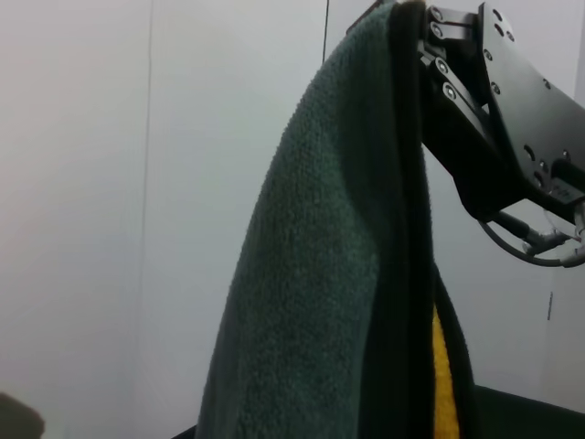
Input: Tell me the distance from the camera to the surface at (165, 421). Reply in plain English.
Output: The distance from the camera to the surface at (165, 421) comes out to 667 millimeters.
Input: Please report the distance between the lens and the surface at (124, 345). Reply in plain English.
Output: Measured from the camera, the surface at (124, 345) is 597 millimeters away.
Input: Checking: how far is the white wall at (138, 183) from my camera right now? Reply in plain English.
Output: The white wall at (138, 183) lies at roughly 589 millimeters from the camera.
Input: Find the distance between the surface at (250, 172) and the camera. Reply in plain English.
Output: The camera sees the surface at (250, 172) at a depth of 745 millimeters.
